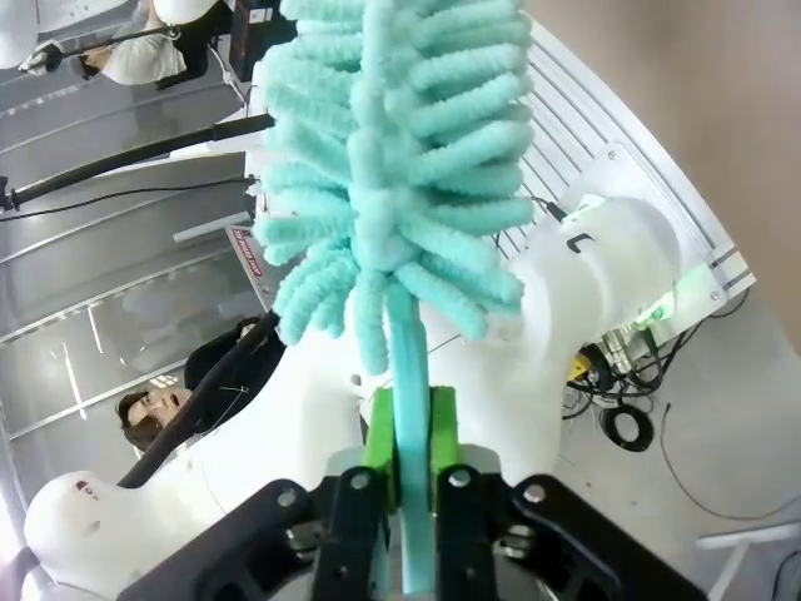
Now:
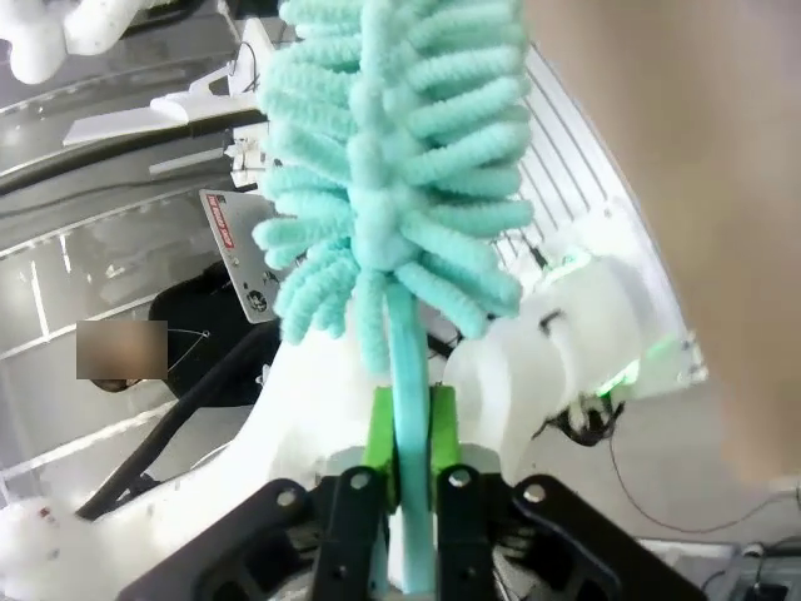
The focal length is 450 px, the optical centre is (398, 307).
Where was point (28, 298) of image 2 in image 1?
[61, 370]
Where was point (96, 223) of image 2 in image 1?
[124, 293]
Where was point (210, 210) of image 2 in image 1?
[237, 244]
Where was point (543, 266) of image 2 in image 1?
[562, 218]
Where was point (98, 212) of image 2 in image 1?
[125, 282]
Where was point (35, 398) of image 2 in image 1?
[73, 468]
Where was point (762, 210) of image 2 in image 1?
[735, 74]
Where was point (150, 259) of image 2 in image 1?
[182, 329]
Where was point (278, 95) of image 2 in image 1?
moved
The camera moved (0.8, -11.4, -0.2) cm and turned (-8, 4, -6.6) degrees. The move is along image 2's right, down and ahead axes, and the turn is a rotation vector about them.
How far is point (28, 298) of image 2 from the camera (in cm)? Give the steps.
Same point in image 1: (61, 370)
Lens distortion: too large to triangulate
Estimated depth ≈ 214.6 cm
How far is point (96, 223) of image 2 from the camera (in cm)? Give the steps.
Same point in image 1: (124, 293)
Lens distortion: too large to triangulate
Estimated depth ≈ 244.0 cm
